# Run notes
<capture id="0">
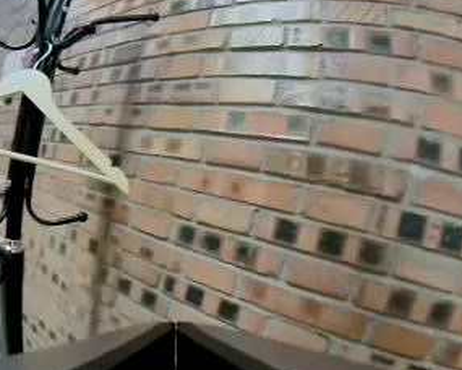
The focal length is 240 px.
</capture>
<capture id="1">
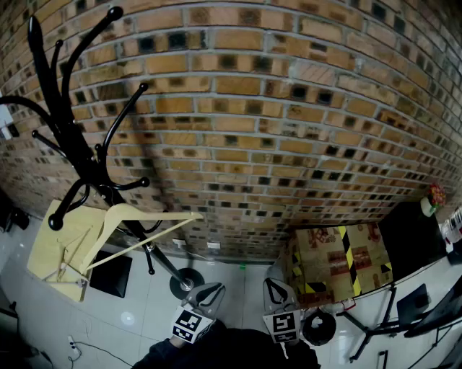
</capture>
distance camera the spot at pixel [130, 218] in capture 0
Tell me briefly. Somewhere near 62.8 centimetres.
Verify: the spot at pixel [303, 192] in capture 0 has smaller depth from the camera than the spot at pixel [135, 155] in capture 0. yep
